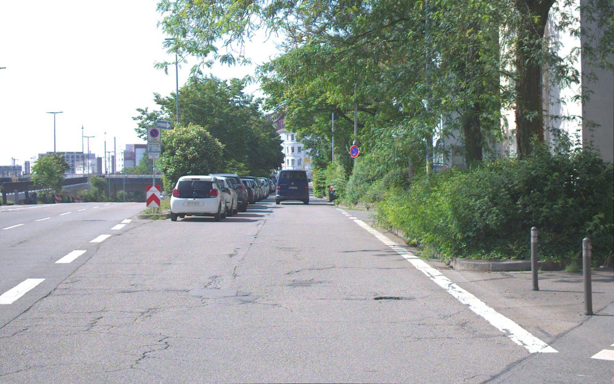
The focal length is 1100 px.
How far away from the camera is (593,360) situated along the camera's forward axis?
29.0 ft

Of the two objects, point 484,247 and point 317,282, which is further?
point 484,247

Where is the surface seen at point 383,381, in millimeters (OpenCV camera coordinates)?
(575, 1404, 8005)

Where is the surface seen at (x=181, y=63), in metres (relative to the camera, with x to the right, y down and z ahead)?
(-2.53, -2.53, 22.46)

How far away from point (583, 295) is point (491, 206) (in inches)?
163

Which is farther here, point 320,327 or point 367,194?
point 367,194

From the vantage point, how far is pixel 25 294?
13280 mm

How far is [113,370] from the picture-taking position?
8.32 meters

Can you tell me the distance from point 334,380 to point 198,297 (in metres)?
5.39

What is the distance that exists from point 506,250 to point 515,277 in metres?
1.64

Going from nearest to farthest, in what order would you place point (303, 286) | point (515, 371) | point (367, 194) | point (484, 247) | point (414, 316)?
point (515, 371), point (414, 316), point (303, 286), point (484, 247), point (367, 194)

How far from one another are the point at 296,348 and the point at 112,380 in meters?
1.99

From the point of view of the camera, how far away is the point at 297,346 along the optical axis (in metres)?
9.59

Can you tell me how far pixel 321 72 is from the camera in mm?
27148

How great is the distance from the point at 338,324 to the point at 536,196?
26.0 ft

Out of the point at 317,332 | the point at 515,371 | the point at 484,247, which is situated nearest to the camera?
the point at 515,371

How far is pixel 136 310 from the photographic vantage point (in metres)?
12.0

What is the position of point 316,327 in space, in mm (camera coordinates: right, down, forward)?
(115, 1351, 10672)

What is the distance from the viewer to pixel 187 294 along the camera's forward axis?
13.5 metres

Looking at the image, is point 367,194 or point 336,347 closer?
point 336,347

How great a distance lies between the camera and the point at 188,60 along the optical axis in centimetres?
2261

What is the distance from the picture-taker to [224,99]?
71731mm

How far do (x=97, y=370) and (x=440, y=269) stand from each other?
367 inches
